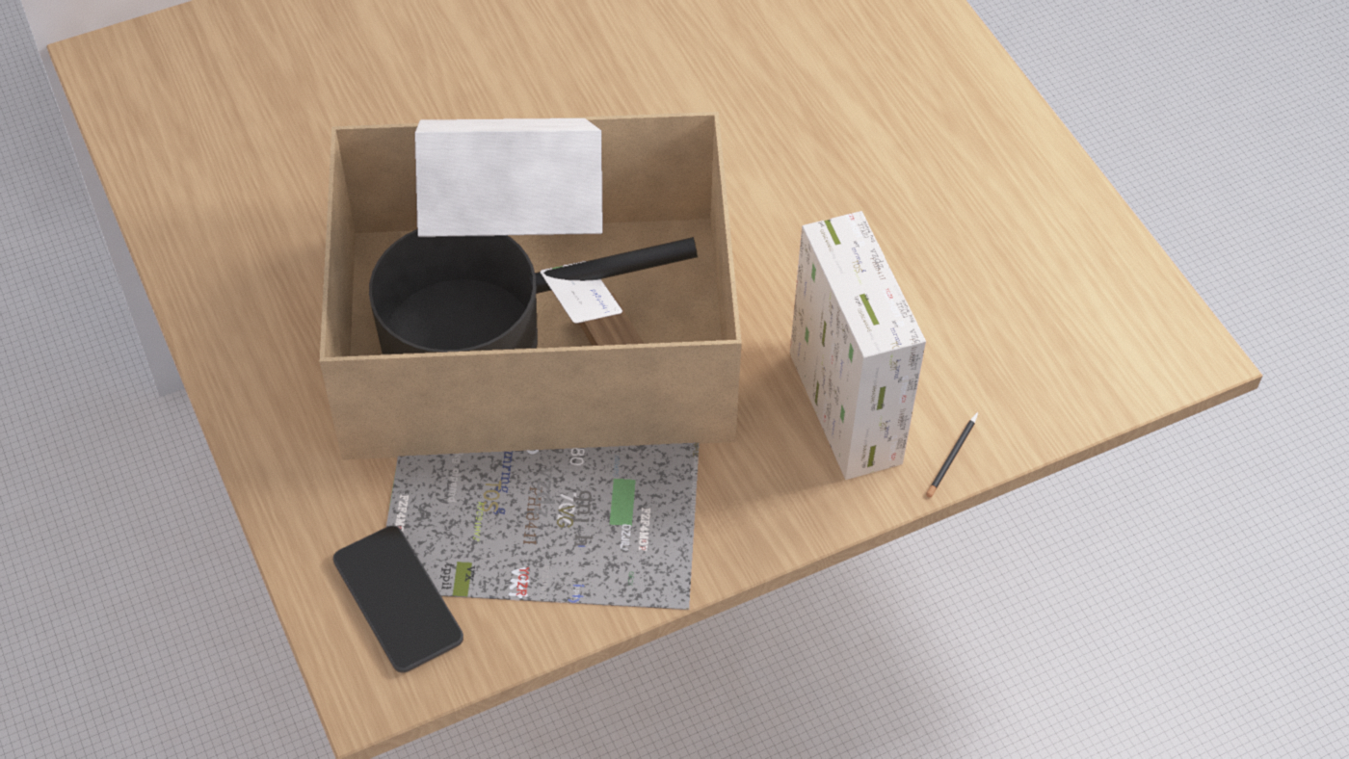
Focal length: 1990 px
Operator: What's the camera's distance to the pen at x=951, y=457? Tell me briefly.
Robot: It's roughly 2.02 metres from the lens.
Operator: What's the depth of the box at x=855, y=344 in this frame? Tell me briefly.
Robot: Approximately 1.86 metres.
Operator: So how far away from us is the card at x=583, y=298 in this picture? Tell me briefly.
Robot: Roughly 2.02 metres.
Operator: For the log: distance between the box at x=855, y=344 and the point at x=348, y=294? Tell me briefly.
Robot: The distance is about 0.57 metres.
